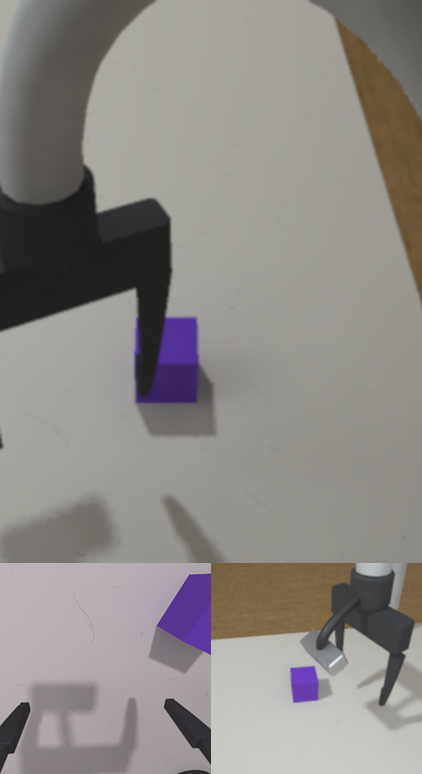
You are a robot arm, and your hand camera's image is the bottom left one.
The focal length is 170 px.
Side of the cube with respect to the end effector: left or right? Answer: right
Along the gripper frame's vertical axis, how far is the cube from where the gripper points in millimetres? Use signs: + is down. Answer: -62
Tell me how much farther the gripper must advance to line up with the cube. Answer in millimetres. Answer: 21
